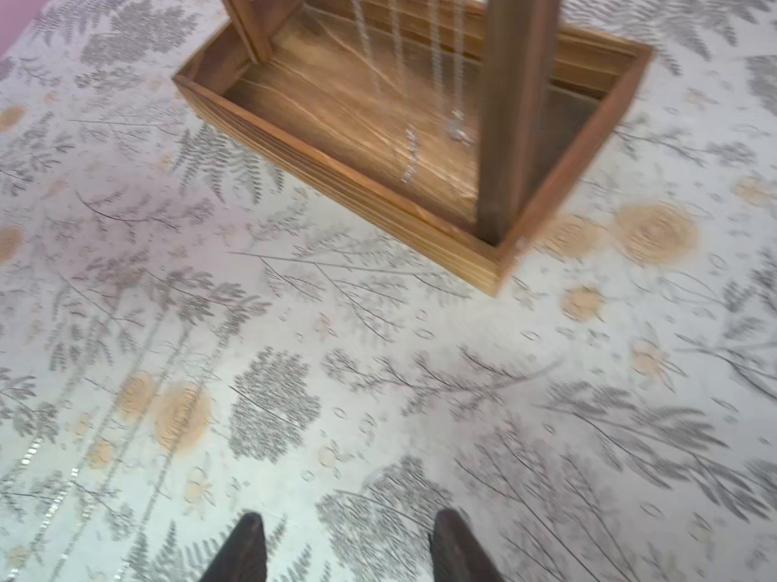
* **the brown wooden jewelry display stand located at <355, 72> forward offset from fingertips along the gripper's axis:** 31 centimeters
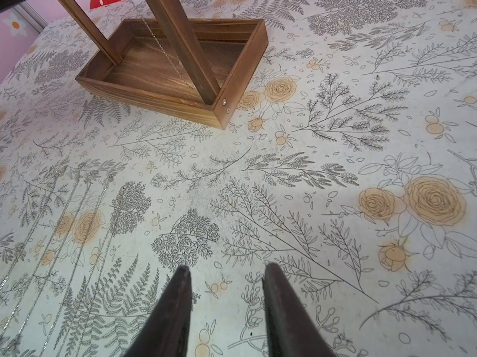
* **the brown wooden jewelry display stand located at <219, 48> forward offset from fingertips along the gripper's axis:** 35 centimeters
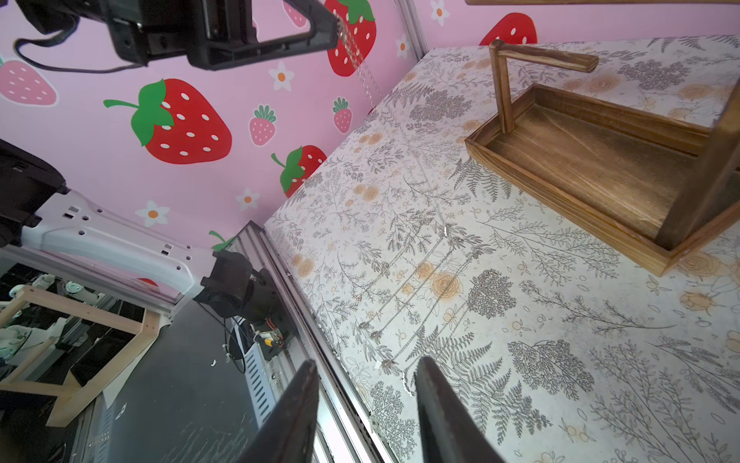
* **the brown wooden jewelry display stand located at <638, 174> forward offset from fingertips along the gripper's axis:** 27 centimeters
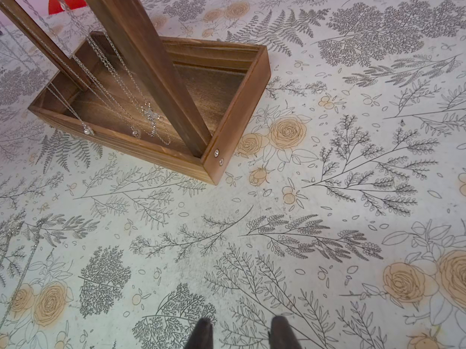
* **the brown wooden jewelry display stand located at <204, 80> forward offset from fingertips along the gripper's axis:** 30 centimeters
